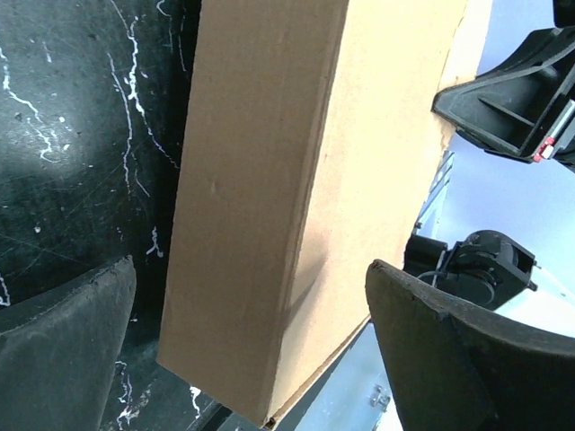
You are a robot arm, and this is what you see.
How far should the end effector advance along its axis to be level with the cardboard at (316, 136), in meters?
0.016 m

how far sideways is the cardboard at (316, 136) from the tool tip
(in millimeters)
right: 22 mm

